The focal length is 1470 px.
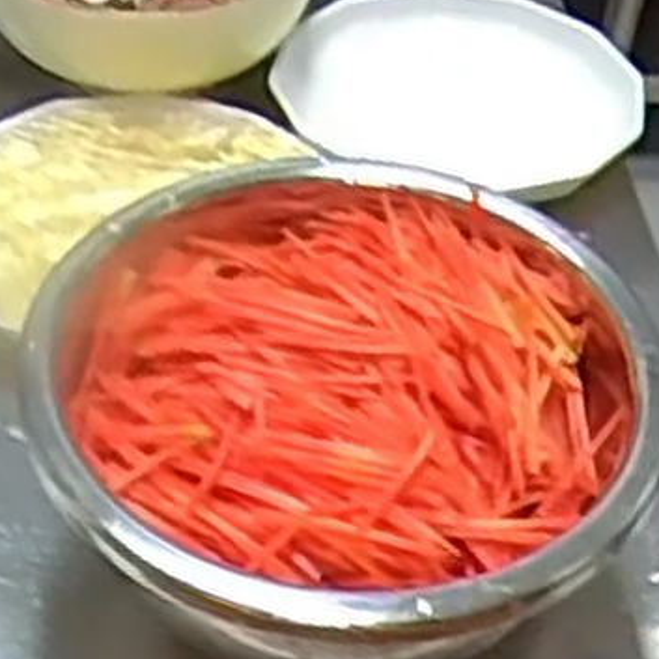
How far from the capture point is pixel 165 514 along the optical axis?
1.633 feet

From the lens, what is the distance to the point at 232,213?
0.617m

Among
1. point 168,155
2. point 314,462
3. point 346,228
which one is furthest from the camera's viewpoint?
point 168,155

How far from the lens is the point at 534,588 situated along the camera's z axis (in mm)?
476

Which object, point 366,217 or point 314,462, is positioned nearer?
point 314,462

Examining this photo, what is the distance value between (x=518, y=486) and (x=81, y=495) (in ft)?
0.510

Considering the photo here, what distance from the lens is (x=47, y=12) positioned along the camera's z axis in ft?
2.451

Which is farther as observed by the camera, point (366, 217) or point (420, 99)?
point (420, 99)

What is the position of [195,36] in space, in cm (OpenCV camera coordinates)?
(-7.0, -15.2, 75.3)

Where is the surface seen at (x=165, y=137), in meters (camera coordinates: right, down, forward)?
(-0.087, -0.101, 0.769)

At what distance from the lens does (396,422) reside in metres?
0.521

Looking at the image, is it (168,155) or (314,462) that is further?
(168,155)

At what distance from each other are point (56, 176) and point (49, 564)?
9.10 inches

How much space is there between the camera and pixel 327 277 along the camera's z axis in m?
0.579

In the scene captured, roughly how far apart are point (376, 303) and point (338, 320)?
0.020 meters

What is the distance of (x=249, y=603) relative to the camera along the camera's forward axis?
1.514ft

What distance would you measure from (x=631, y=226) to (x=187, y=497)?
14.54 inches

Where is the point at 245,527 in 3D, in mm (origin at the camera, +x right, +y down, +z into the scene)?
(-28, 65, 485)

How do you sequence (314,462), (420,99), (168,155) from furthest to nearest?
(420,99)
(168,155)
(314,462)

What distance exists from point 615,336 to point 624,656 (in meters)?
0.122

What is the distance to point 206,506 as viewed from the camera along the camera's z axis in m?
0.494

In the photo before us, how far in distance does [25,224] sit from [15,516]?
0.553 ft

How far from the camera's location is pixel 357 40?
2.891 ft
